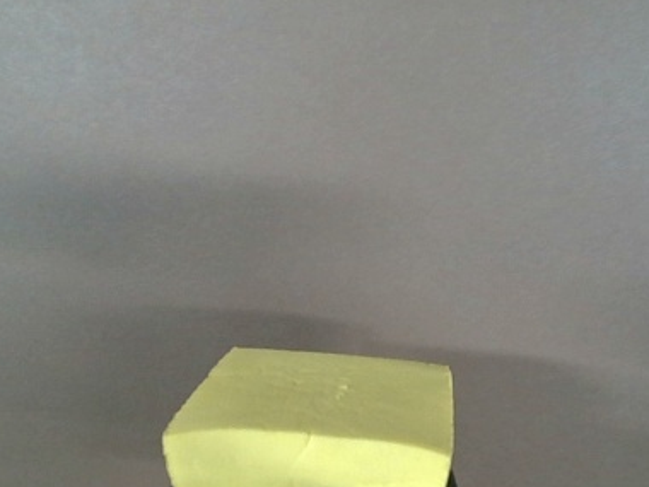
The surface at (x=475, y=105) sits 0.24 metres from the camera.
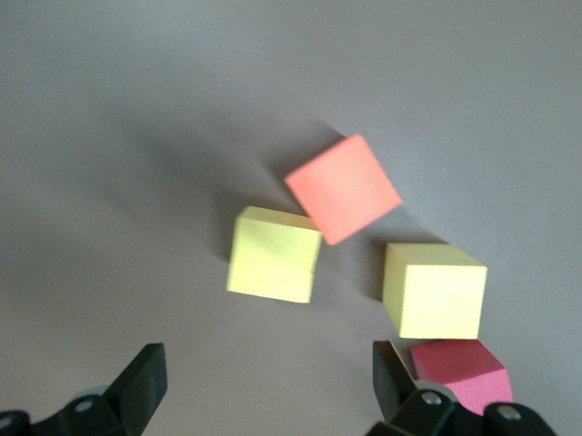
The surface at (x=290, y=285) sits 0.27 metres from the camera.
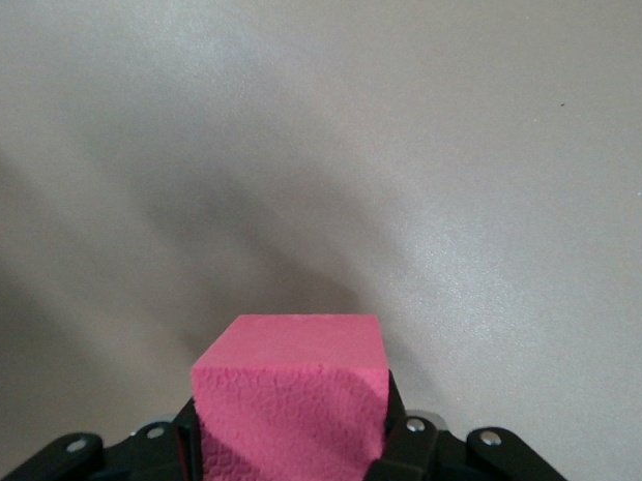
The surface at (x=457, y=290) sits 0.20 metres from the camera.
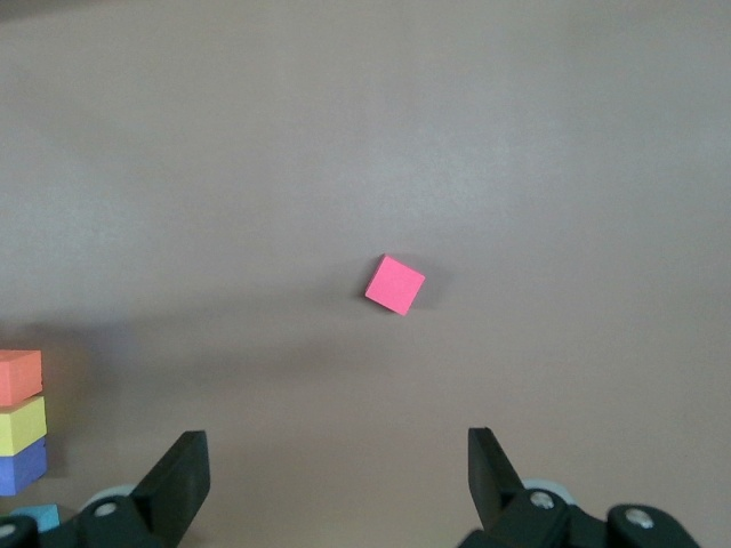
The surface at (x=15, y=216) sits 0.63 metres from the camera.
